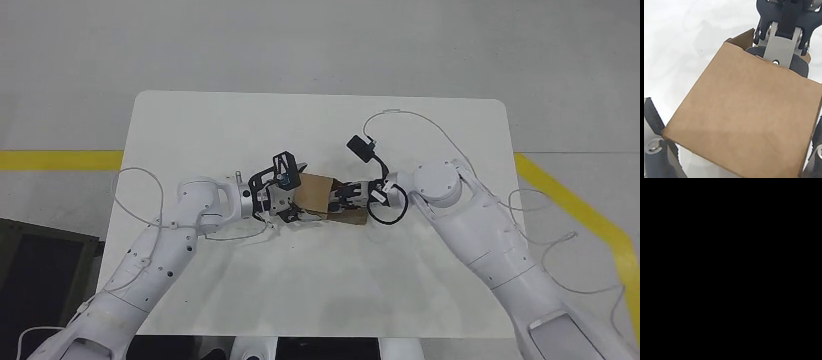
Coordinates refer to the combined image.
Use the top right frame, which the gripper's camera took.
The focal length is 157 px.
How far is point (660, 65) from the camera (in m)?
0.201
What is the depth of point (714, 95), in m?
0.099
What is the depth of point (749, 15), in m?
0.253
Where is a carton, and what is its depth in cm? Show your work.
Pixel: (746, 123)
Endpoints: (698, 78), (811, 137)
Apparent size = √((811 − 698)² + (137 − 78)²) = 127 px
Actual size ≈ 8.0 cm
Depth = focal length × actual size / apparent size = 157 × 8.0 / 127 = 9.9 cm
